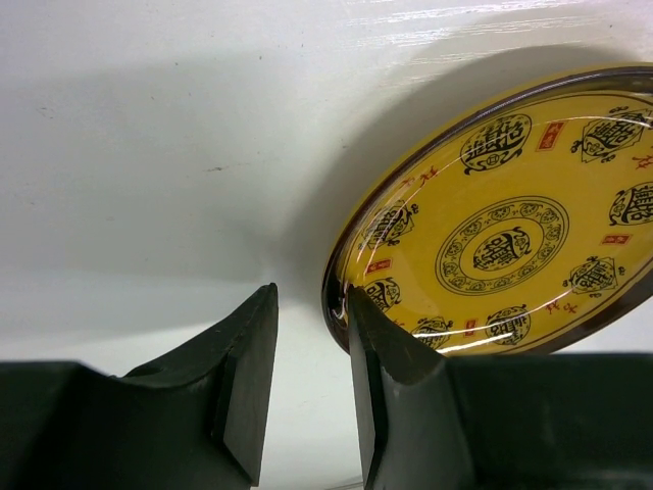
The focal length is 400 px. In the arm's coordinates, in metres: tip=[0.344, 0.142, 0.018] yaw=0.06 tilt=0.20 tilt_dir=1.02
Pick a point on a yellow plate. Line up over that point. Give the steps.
Yellow plate: pixel (504, 239)
Where the gripper would land: (309, 275)
Gap right in the picture ~ 0.068 m
Gap up in the picture ~ 0.022 m
Picture right, in the arm's axes = (cos(yaw), sin(yaw)) = (cos(0.06), sin(0.06)) = (0.998, 0.060)
Picture up, in the arm's axes = (-sin(yaw), cos(yaw)) = (-0.060, 0.998)
Move = gap right * picture right + gap up * picture up = 0.068 * (0.998, 0.060) + 0.022 * (-0.060, 0.998) = (0.067, 0.026) m
Goal = tip + move = (0.344, 0.142) + (0.067, 0.026) = (0.411, 0.168) m
Length of the move = sqrt(0.067**2 + 0.026**2) = 0.072 m
Lined up to begin with (within 0.02 m)? 0.072 >= 0.02, so no
